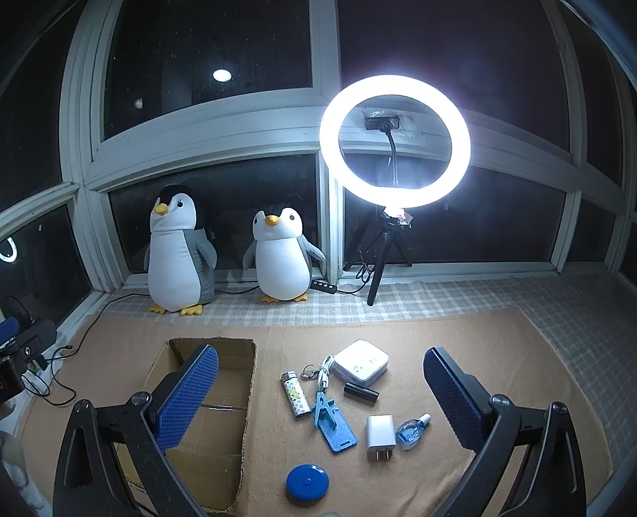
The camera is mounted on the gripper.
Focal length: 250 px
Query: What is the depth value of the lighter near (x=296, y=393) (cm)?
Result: Close to 33.0 centimeters.
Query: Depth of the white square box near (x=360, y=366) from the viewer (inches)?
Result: 14.0 inches or so.
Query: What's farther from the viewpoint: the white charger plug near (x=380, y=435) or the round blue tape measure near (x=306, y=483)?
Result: The more distant is the white charger plug.
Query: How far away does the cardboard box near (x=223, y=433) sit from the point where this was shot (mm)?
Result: I'd say 269 millimeters.
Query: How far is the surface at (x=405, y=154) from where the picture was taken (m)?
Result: Its depth is about 0.441 meters.
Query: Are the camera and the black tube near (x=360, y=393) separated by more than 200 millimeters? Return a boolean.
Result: True
